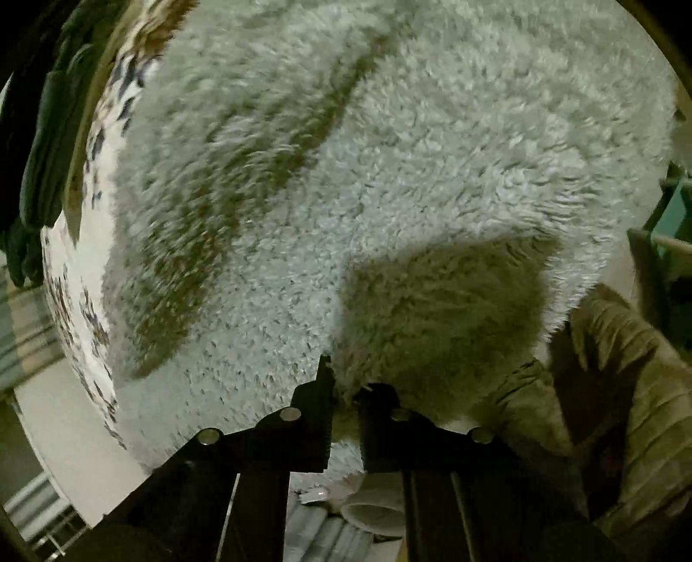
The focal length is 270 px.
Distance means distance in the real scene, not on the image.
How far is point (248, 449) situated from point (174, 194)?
0.289 feet

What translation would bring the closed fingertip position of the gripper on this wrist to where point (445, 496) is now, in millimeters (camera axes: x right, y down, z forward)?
(23, 12, -83)

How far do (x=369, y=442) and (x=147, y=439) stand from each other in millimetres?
284

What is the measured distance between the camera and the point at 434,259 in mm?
78

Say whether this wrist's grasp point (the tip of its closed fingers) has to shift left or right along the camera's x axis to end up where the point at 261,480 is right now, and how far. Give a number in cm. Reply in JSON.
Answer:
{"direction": "left", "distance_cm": 2.3}

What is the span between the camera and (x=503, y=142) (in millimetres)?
57

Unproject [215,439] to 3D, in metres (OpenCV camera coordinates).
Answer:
(-0.038, 0.042, 0.062)

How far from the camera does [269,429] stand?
7.0cm

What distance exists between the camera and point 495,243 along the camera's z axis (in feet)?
0.236

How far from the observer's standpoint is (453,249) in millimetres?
76

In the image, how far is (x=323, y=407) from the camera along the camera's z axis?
8.4 centimetres

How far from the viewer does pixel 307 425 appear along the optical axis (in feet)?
0.245

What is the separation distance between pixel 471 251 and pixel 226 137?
85mm

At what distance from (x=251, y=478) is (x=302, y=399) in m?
0.037

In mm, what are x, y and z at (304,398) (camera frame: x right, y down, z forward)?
(-14, 37, 89)

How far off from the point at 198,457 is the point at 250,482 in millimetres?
17

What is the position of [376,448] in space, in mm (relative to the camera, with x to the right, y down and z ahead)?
(9, 43, 65)

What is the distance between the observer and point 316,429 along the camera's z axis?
0.242 feet

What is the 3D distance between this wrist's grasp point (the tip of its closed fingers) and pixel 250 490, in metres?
0.084

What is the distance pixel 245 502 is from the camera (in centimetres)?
4.6

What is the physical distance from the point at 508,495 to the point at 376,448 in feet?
0.128
